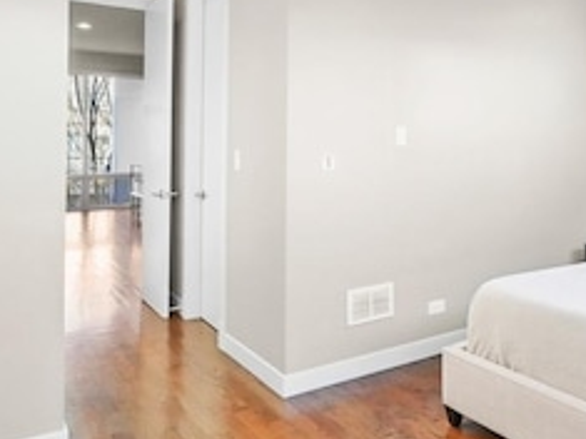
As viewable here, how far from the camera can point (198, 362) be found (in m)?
3.97

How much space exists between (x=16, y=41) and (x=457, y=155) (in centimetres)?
216

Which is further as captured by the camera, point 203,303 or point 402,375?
point 203,303

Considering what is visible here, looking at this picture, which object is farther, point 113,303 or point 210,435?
point 113,303

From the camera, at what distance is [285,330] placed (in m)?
3.29

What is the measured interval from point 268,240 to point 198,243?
1.39 metres

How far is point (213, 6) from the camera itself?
434 centimetres

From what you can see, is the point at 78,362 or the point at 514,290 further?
the point at 78,362

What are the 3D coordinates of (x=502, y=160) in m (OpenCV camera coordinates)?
(1.32, -0.36, 3.73)

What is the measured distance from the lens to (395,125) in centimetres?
339

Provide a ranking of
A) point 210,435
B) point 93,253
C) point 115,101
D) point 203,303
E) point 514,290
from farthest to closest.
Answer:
1. point 115,101
2. point 93,253
3. point 203,303
4. point 210,435
5. point 514,290

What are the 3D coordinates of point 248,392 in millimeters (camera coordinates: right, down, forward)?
(-155, 834, 3432)

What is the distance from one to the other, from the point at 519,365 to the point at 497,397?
6.3 inches

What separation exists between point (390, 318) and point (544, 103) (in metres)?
1.75

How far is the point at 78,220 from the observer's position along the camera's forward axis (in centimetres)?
1076

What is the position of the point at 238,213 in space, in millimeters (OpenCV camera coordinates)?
(-256, -60, 3870)

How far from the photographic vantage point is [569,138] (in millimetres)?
3989

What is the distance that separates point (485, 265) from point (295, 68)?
65.6 inches

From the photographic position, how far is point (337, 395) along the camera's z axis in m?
3.26

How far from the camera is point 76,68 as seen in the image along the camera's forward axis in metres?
7.87

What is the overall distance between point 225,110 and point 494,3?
5.89 feet

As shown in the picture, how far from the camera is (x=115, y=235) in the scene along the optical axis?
9321 millimetres

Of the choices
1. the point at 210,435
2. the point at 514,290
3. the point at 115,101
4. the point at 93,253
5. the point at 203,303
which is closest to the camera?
the point at 514,290
